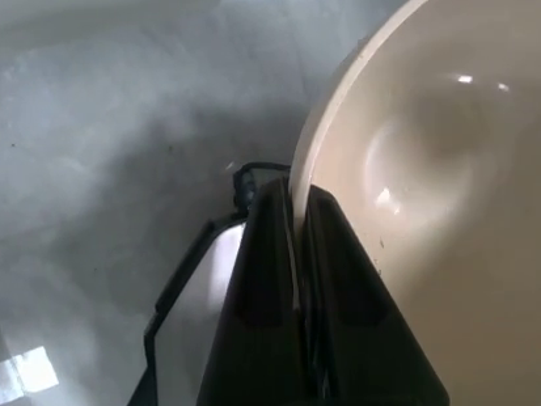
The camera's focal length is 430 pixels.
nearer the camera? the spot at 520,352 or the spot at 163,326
Comparing the spot at 520,352 and the spot at 163,326, the smaller distance from the camera belongs to the spot at 520,352.
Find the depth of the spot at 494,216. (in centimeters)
In this image, the depth of the spot at 494,216 is roughly 18 centimeters.
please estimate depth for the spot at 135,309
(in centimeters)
Along the camera's viewing axis, the spot at 135,309 is 67 centimeters out.
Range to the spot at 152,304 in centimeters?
From the lens, the spot at 152,304 is about 68 centimeters away.
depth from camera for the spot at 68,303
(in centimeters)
The distance between the lens and the spot at 68,303 is 64 centimeters.
